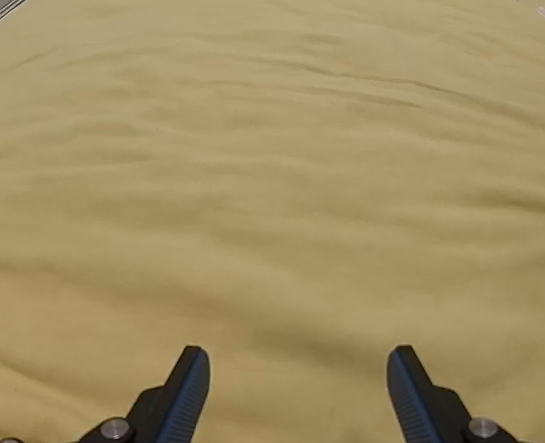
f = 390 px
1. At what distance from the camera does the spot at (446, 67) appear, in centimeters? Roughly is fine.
31 cm
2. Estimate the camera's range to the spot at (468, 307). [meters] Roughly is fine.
0.18 m
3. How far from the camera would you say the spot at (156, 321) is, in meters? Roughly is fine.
0.19 m
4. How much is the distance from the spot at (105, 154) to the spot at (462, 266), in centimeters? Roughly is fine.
25 cm
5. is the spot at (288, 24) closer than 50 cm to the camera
yes
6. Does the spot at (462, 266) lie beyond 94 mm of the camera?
yes
